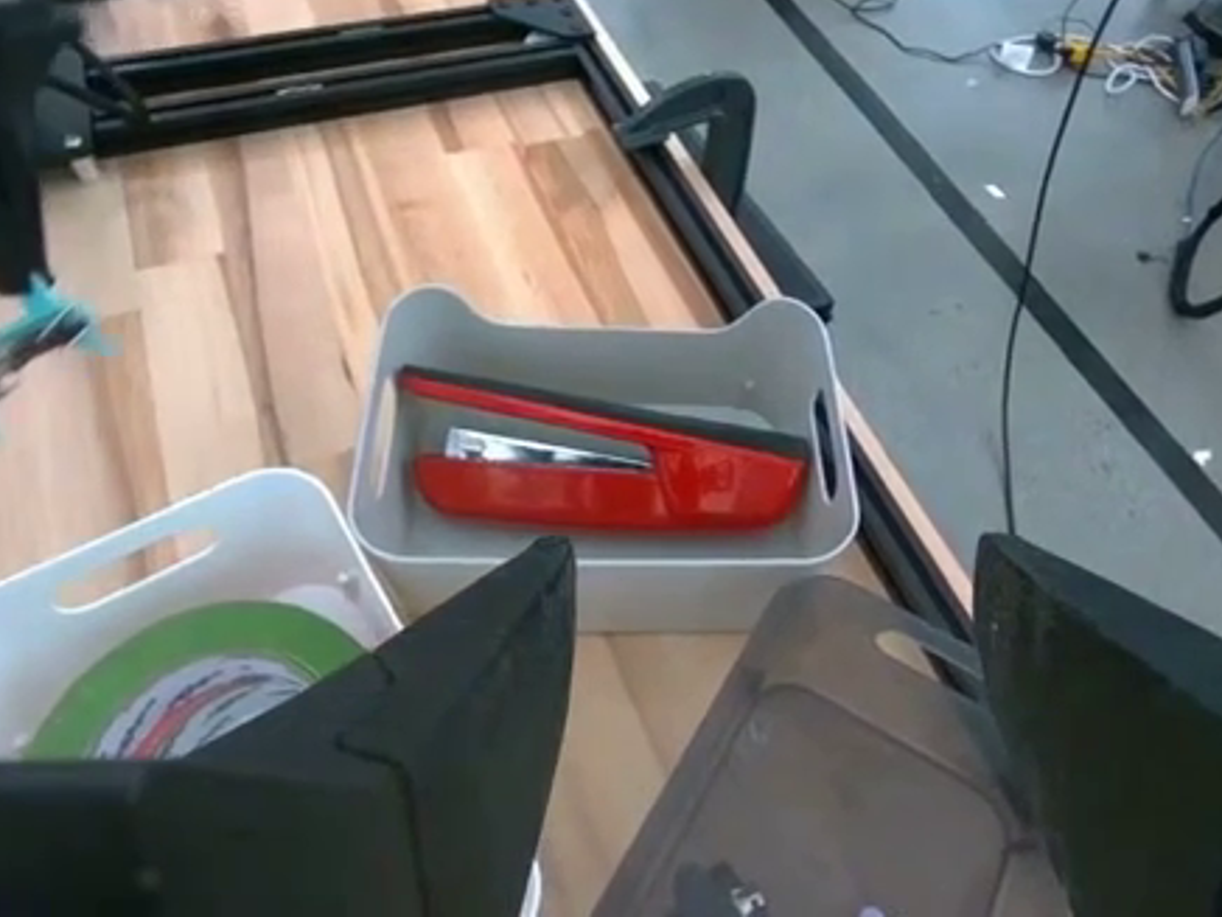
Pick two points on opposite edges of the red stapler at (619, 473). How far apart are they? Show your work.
Physical size: about 15.6 cm
Opposite edges: (447, 442), (791, 505)
Size in the image = sqrt((791 - 447)^2 + (505 - 442)^2) = 350 px
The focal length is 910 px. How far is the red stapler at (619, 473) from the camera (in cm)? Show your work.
Depth = focal length * physical size / size in the image = 910 * 15.6 / 350 = 40.6 cm
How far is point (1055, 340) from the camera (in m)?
1.736
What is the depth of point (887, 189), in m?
1.953
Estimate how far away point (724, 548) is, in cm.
41.7
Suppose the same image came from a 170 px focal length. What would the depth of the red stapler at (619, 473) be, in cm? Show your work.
Depth = focal length * physical size / size in the image = 170 * 15.6 / 350 = 7.6 cm
